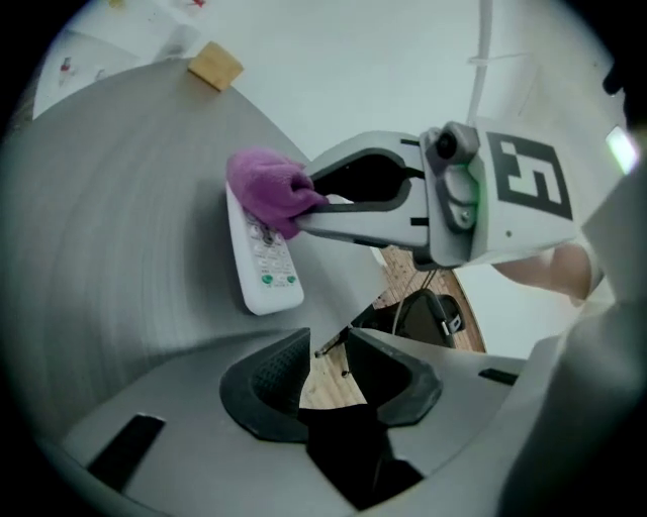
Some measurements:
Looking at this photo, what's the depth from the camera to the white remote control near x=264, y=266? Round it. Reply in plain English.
The distance between the lens and the white remote control near x=264, y=266 is 0.10 m.

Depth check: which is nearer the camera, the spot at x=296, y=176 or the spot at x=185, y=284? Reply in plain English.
Between the spot at x=296, y=176 and the spot at x=185, y=284, the one that comes first in depth is the spot at x=185, y=284.

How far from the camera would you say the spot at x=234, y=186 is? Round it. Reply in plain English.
From where the picture was taken, the spot at x=234, y=186 is about 0.11 m away.

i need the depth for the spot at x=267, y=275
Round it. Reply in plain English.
The spot at x=267, y=275 has a depth from the camera of 0.09 m.

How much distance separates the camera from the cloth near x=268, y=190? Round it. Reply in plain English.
The camera depth at the cloth near x=268, y=190 is 0.10 m.

